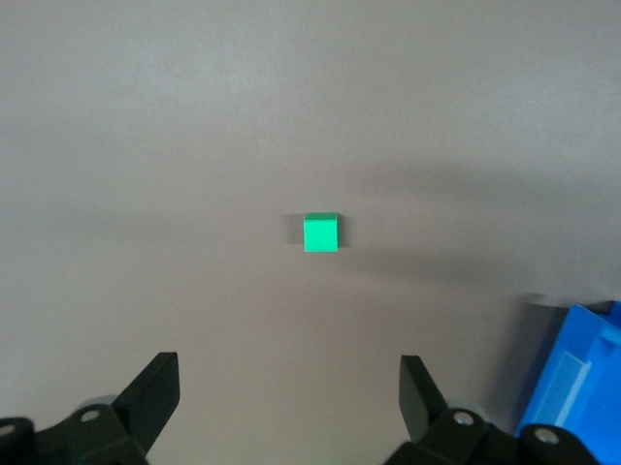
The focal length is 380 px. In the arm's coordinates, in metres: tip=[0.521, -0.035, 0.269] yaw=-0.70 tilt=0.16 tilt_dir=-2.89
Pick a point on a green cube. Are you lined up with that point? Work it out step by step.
Green cube: pixel (320, 225)
Where the gripper would land: (324, 248)
Gap right in the image ≈ -0.003 m
Gap up in the image ≈ 0.025 m
Image right, in the arm's axes = (cos(yaw), sin(yaw)) = (cos(-0.70), sin(-0.70)) = (0.765, -0.644)
Image up, in the arm's axes = (-sin(yaw), cos(yaw)) = (0.644, 0.765)
Move = gap right * image right + gap up * image up = -0.003 * (0.765, -0.644) + 0.025 * (0.644, 0.765) = (0.014, 0.021) m
New position = tip + move = (0.521, -0.035) + (0.014, 0.021) = (0.535, -0.014) m
Length of the move = sqrt(0.014^2 + 0.021^2) = 0.025 m
Lined up (within 0.02 m)? 0.025 >= 0.02, so no
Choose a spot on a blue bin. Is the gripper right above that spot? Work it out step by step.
Blue bin: pixel (576, 397)
Where the gripper would land: (324, 248)
Gap right in the image ≈ 0.255 m
Gap up in the image ≈ -0.147 m
Image right, in the arm's axes = (cos(yaw), sin(yaw)) = (cos(-0.70), sin(-0.70)) = (0.765, -0.644)
Image up, in the arm's axes = (-sin(yaw), cos(yaw)) = (0.644, 0.765)
Move = gap right * image right + gap up * image up = 0.255 * (0.765, -0.644) + (-0.147) * (0.644, 0.765) = (0.100, -0.277) m
New position = tip + move = (0.521, -0.035) + (0.100, -0.277) = (0.621, -0.312) m
Length of the move = sqrt(0.100^2 + (-0.277)^2) = 0.294 m
Lined up (within 0.02 m)? 0.294 >= 0.02, so no
